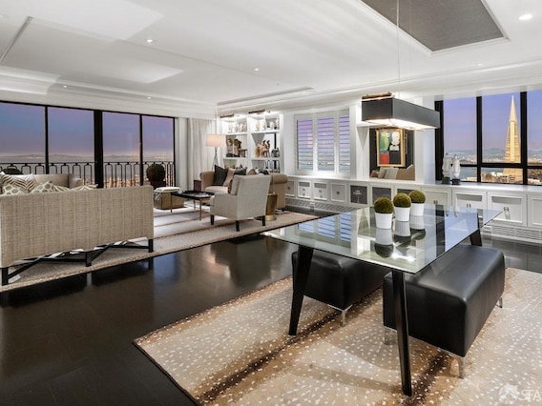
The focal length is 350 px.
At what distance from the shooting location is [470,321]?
6.34ft

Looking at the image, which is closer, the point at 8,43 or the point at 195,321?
the point at 195,321

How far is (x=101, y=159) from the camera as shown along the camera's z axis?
317 inches

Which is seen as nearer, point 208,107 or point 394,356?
point 394,356

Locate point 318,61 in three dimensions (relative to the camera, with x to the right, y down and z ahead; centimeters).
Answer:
(64, -191, 474)

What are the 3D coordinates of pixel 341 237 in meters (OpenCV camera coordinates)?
(0.49, 0.24, 2.44)

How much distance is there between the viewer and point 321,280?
2.61 metres

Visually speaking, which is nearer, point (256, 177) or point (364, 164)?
point (256, 177)

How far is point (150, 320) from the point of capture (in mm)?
2603

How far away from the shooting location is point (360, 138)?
715 centimetres

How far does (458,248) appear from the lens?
2754 millimetres

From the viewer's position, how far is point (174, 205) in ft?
24.9

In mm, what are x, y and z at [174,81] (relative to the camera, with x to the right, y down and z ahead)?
(-1833, -2304, 6683)

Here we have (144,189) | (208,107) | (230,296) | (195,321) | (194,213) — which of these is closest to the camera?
(195,321)

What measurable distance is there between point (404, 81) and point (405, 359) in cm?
509

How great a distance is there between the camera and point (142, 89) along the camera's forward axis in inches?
291

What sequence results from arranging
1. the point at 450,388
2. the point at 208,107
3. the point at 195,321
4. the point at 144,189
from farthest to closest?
the point at 208,107, the point at 144,189, the point at 195,321, the point at 450,388

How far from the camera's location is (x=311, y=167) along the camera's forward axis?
823cm

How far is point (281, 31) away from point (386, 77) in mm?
2743

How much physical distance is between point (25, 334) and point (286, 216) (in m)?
4.81

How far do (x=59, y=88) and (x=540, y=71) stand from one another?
8096 mm

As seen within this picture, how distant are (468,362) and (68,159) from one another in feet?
29.0

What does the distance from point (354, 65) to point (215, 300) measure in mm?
3774
